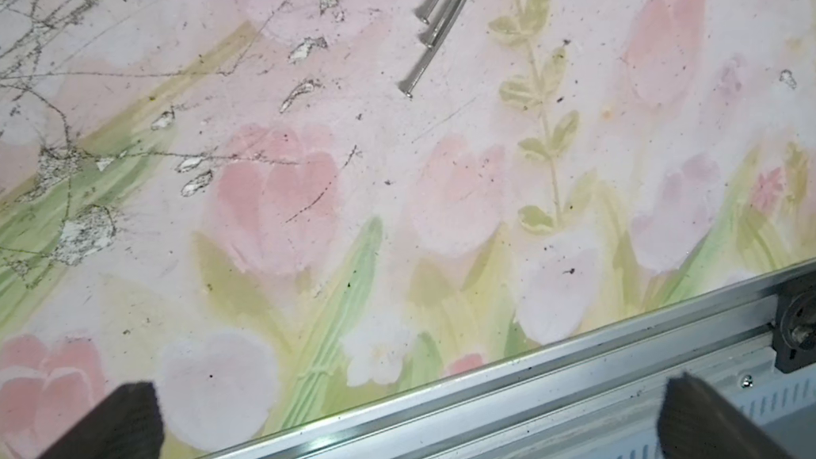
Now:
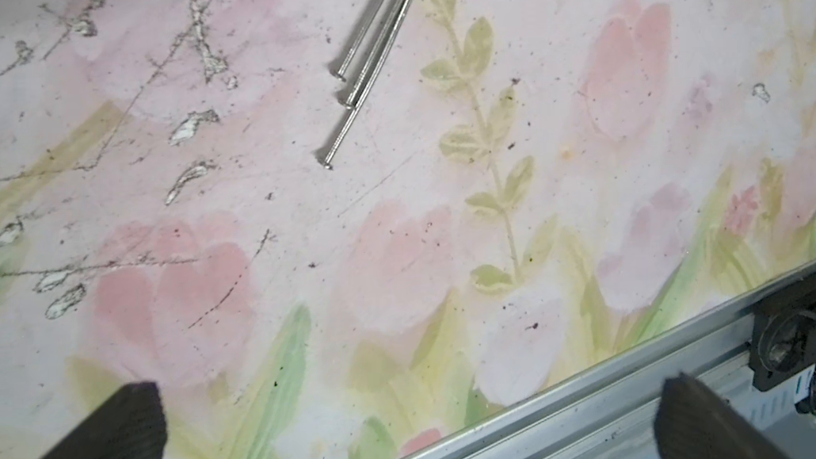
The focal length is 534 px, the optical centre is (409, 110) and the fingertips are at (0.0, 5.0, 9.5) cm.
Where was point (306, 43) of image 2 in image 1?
out of view
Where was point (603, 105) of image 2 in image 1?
[642, 73]
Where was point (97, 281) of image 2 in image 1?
[222, 169]
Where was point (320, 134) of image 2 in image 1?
[404, 68]
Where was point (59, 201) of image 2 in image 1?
[203, 98]
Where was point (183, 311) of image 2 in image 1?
[283, 207]
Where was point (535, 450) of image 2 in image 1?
[564, 394]
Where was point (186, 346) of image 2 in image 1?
[282, 237]
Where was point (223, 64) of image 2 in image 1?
[334, 0]
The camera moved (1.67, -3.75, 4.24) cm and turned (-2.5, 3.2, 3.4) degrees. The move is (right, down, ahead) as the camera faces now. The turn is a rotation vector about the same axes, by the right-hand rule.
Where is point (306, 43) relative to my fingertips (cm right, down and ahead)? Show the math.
Same point in image 1: out of view, so can't triangulate
Depth ≈ 19.5 cm
Right of the camera ≈ -3.7 cm
Down from the camera ≈ -2.3 cm
From the fingertips = (right, down, depth) - fingertips = (-3.7, -2.3, 19.5) - (0.0, 5.0, 9.5) = (-3.7, -7.3, 10.0) cm
Between the fingers? no
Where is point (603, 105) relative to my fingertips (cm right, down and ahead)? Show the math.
Same point in image 1: (642, 73)
Lens distortion: small
Without the rotation = (642, 73) rotated by (2.5, -3.2, -3.4) degrees = (605, 38)
Disparity in y = 38 - 105 = -67 px
Pixels from centre = 38 - 110 = -72 px
Depth = (focal length × move down - pixels from centre × move ahead) / disparity = (534 × (-3.75) - (-72) × 4.24) / (-67) = (-2002.5 - (-305.28)) / (-67) = -1697.22 / (-67) = 25.3 cm
Right of the camera = (x - centre x) × depth / focal length = (603 - 409) × 25.3 / 534 = 9.2 cm
Down from the camera = (y - centre y) × depth / focal length = (105 - 110) × 25.3 / 534 = -0.2 cm
From the fingertips = (right, down, depth) - fingertips = (9.2, -0.2, 25.3) - (0.0, 5.0, 9.5) = (9.2, -5.2, 15.8) cm
Between the fingers? no
